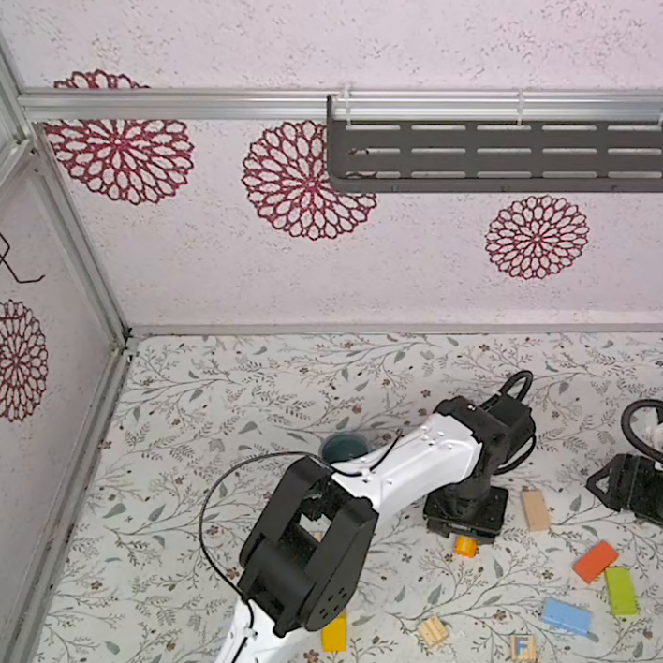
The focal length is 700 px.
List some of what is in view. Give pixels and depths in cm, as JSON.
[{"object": "blue wood block", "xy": [557, 613], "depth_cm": 90.4}]
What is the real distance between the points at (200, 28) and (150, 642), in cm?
78.6
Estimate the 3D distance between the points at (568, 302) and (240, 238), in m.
0.58
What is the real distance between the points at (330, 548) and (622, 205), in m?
0.78
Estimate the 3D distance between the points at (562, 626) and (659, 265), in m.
0.64
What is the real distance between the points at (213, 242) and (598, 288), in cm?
66.3
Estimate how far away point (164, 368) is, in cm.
118.4
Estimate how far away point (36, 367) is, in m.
1.03
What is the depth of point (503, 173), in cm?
95.2
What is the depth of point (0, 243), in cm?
86.9
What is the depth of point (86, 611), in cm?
91.2
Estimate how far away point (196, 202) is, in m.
1.08
